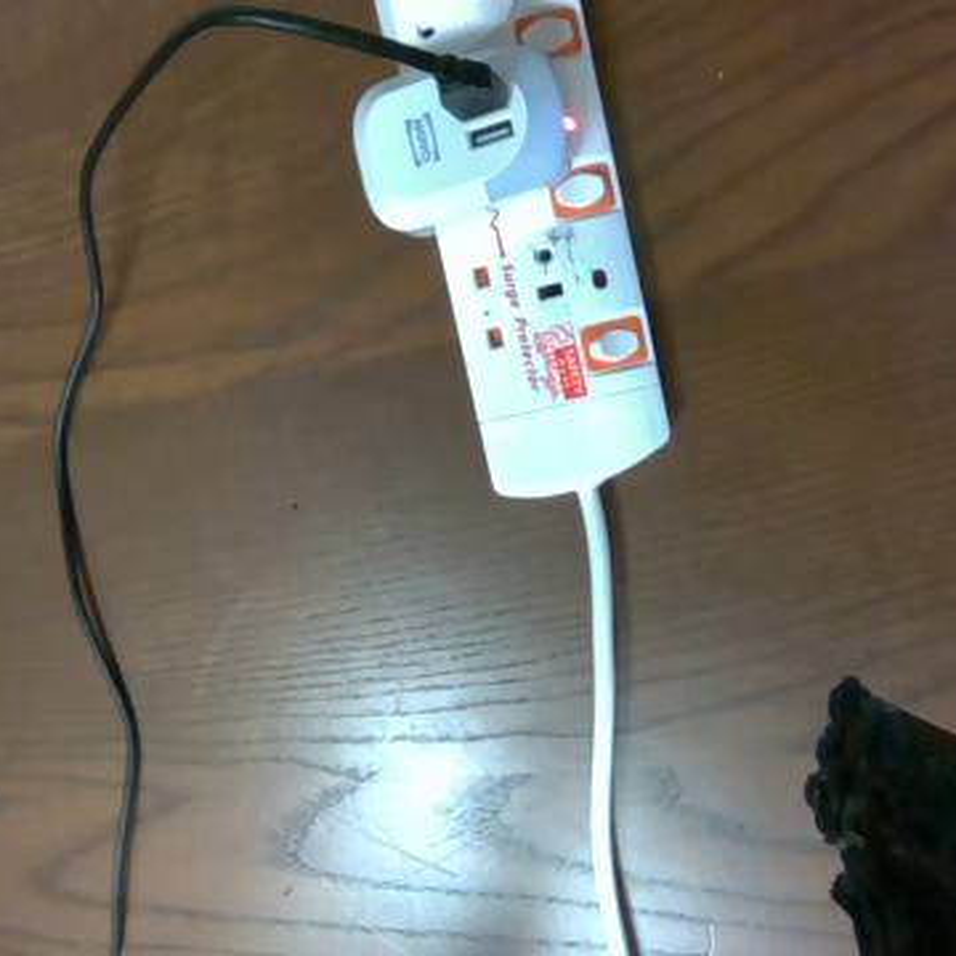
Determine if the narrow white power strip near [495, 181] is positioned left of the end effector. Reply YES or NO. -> NO
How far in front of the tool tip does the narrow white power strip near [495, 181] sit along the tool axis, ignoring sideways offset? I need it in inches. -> Approx. 8.5 inches.
